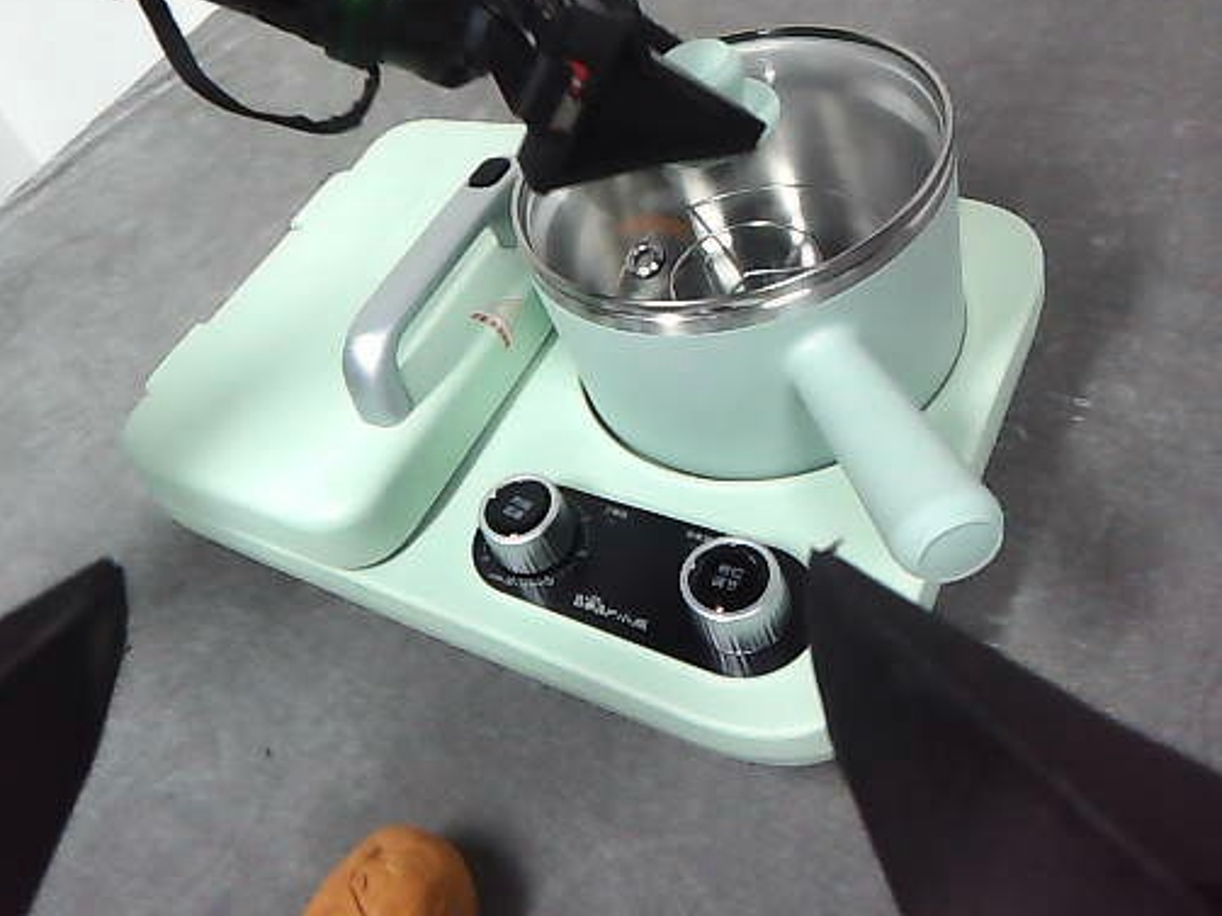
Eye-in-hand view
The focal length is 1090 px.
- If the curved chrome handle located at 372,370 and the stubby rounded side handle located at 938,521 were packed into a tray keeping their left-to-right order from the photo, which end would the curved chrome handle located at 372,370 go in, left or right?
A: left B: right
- A
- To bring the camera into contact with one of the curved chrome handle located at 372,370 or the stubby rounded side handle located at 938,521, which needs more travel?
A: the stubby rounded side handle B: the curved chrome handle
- B
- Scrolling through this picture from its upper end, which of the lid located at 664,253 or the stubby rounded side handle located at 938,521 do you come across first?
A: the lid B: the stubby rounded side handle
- A
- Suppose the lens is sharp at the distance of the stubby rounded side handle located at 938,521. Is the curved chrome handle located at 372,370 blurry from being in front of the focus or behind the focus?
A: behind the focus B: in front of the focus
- A
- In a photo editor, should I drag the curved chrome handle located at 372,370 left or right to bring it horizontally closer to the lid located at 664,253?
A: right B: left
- A
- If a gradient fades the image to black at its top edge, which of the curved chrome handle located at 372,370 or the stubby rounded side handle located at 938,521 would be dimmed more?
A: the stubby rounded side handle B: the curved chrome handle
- B
